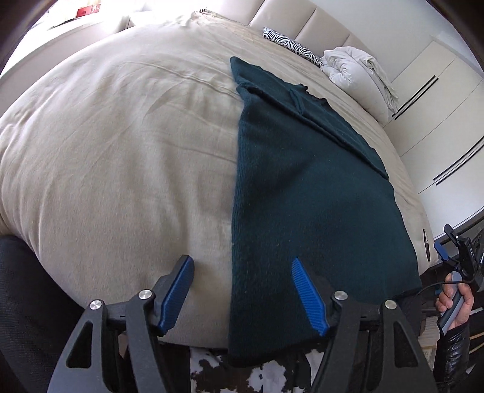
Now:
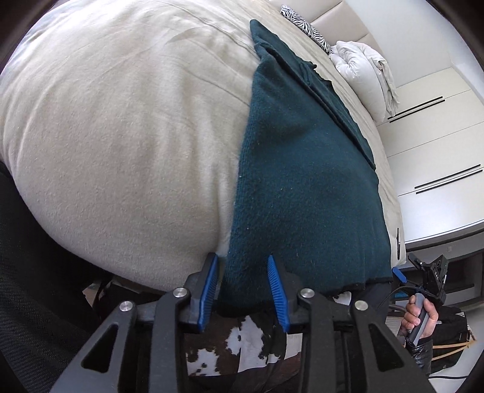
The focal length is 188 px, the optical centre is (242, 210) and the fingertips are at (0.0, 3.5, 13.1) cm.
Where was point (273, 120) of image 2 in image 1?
[264, 172]
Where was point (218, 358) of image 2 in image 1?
out of view
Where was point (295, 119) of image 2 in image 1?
[290, 160]
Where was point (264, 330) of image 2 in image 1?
[286, 367]
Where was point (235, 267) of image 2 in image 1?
[238, 326]
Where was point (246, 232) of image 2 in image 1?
[244, 295]
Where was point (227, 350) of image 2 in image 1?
[248, 388]
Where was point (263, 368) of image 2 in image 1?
out of view
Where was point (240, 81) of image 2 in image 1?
[225, 138]
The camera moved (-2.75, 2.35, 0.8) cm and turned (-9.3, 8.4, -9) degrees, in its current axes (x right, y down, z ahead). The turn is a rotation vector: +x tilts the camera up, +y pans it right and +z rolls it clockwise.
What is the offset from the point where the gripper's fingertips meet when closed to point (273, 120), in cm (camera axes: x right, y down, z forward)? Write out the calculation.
In image 1: (264, 172)
Lens distortion: too large to triangulate
Depth ≈ 16.6 cm
Right of the camera ≈ 3.1 cm
Down from the camera ≈ -8.7 cm
From the fingertips = (right, down, depth) - fingertips = (3.1, -8.7, 16.6) - (0.0, 3.5, 13.1) = (3.1, -12.2, 3.5) cm
If I closed now, would that point be between the fingertips? no
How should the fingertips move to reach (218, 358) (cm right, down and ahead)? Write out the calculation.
In image 1: out of view, so can't triangulate
Depth ≈ 14.4 cm
Right of the camera ≈ -2.4 cm
Down from the camera ≈ 14.9 cm
From the fingertips = (right, down, depth) - fingertips = (-2.4, 14.9, 14.4) - (0.0, 3.5, 13.1) = (-2.4, 11.4, 1.3) cm
If I closed now, would that point be between the fingertips? no
